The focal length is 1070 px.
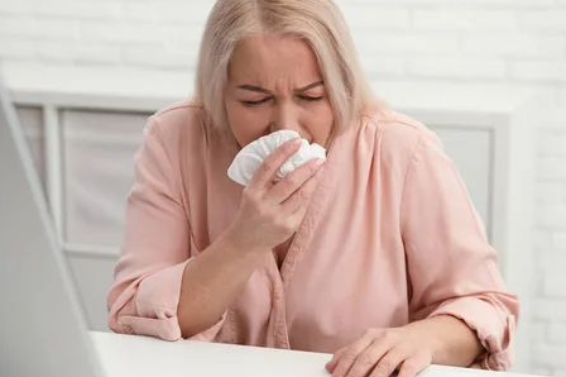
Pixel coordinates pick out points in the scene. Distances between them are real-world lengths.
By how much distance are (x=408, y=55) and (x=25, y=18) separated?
1.18m

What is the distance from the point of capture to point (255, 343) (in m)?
1.60

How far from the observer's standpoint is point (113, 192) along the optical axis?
285 centimetres

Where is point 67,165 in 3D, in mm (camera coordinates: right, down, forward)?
(-570, -62, 2856)

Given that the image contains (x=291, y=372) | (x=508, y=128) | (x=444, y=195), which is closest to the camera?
(x=291, y=372)

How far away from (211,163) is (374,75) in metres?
1.42

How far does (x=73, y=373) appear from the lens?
2.16 feet

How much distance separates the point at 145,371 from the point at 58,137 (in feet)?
5.31

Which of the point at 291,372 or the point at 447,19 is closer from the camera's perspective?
the point at 291,372

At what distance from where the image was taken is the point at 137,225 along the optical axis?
5.28 feet

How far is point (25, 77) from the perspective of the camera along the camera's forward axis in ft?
9.95

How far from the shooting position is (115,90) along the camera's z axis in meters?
2.81

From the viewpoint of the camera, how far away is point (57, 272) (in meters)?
0.63

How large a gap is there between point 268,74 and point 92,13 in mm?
1840

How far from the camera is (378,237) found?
5.19 ft

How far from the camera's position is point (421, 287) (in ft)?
5.19

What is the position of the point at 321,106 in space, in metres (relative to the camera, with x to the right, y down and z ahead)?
(0.05, -0.11, 1.51)

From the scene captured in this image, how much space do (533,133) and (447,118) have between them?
44 centimetres

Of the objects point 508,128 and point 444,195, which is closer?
point 444,195

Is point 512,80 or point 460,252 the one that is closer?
point 460,252

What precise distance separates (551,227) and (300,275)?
1.49 m

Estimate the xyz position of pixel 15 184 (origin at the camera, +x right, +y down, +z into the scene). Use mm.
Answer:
(-154, -3, 621)

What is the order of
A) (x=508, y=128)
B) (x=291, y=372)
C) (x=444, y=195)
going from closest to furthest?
1. (x=291, y=372)
2. (x=444, y=195)
3. (x=508, y=128)
